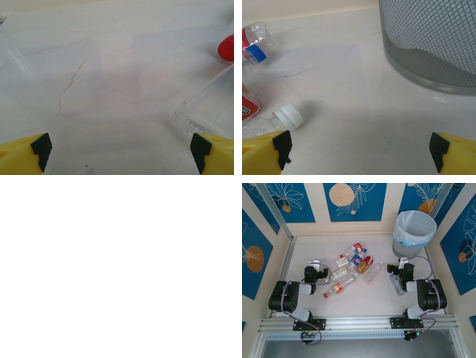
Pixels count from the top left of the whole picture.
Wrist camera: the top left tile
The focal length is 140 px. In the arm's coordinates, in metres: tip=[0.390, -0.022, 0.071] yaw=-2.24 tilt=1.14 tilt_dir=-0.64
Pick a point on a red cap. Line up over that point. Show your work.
Red cap: at (226, 47)
Spot straight below the gripper: (123, 161)
Error right in the image ≈ 0.138 m
Error up in the image ≈ 0.123 m
Image right, in the arm's axes = (cos(yaw), sin(yaw)) = (cos(-2.24), sin(-2.24)) = (-0.620, -0.784)
Image up, in the arm's axes = (-sin(yaw), cos(yaw)) = (0.784, -0.620)
Move = error right × image right + error up × image up = 0.138 × (-0.620, -0.784) + 0.123 × (0.784, -0.620) = (0.011, -0.184) m
New position = tip + move = (0.390, -0.022) + (0.011, -0.184) = (0.401, -0.206) m
Distance to move = √(0.011² + (-0.184)²) = 0.184 m
Already lined up (within 0.02 m)? 0.184 ≥ 0.02, so no
